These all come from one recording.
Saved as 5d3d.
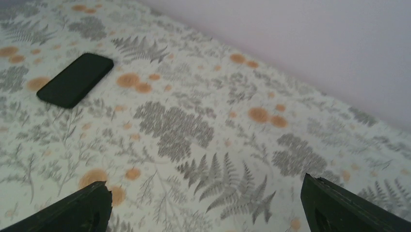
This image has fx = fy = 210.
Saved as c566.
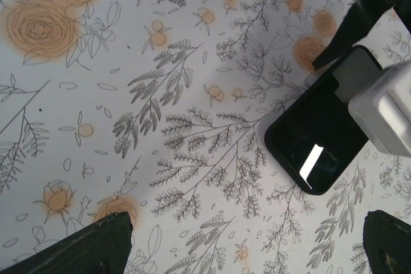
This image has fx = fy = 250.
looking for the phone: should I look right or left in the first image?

Left.

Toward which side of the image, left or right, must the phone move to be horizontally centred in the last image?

Left.

